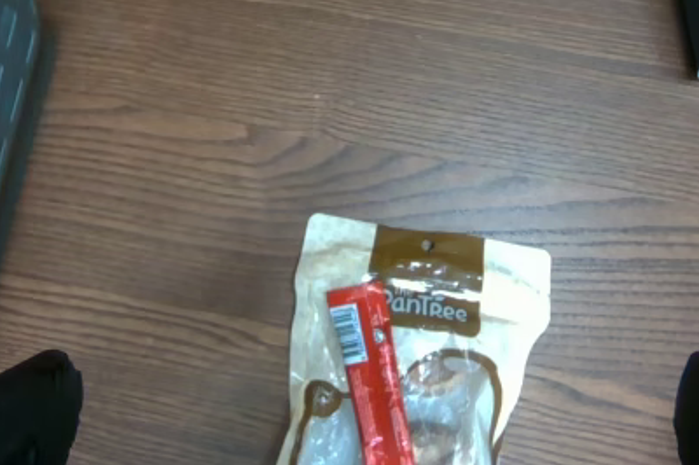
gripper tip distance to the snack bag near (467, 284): 10.0 inches.
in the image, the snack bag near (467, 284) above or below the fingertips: Above.
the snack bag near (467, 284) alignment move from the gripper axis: Right: 2.3 inches and down: 5.2 inches.
